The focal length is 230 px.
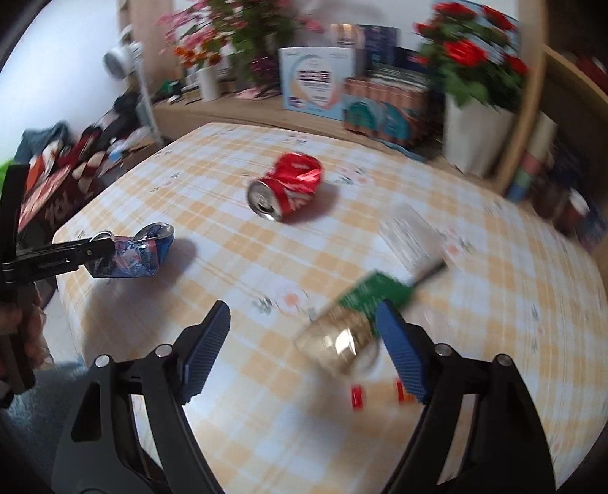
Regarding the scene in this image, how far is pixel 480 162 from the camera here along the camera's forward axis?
40.2 cm

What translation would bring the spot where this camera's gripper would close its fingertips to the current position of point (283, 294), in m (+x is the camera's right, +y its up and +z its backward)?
(-0.021, -0.013, -0.095)

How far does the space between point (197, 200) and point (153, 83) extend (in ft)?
5.41

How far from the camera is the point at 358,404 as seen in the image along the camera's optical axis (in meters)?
0.15

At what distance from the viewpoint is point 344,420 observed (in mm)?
144

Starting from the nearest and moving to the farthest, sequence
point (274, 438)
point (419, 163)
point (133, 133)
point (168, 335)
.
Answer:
point (274, 438) < point (168, 335) < point (419, 163) < point (133, 133)

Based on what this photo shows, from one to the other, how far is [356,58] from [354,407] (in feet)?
2.38

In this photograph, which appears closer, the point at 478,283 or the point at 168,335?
the point at 168,335

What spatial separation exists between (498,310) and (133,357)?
1.320 feet

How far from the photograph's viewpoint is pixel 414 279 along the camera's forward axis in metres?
0.23

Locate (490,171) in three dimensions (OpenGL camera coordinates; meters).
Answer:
(0.469, 0.181, -0.430)

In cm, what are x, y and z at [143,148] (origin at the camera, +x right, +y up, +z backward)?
(-75.0, 44.3, -83.6)

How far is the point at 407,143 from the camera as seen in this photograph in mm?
486

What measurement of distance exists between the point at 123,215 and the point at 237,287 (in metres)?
0.28

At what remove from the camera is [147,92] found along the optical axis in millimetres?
1126

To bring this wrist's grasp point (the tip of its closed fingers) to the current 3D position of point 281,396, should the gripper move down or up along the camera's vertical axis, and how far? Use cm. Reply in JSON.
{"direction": "down", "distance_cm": 8.7}

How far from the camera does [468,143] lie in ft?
1.26

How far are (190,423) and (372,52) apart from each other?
87.3 cm

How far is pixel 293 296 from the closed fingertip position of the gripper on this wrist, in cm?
9.6

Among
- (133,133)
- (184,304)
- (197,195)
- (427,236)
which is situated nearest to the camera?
(184,304)

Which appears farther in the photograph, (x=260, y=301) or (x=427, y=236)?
(x=427, y=236)

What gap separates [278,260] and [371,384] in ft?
0.52

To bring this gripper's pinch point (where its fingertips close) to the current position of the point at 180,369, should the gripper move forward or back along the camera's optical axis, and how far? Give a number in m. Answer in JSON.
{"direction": "back", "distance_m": 0.069}

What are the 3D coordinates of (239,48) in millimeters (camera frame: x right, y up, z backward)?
(-298, 902, -772)

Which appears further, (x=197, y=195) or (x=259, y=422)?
(x=197, y=195)

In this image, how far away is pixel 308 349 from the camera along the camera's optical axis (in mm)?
177

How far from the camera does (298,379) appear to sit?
0.557 ft
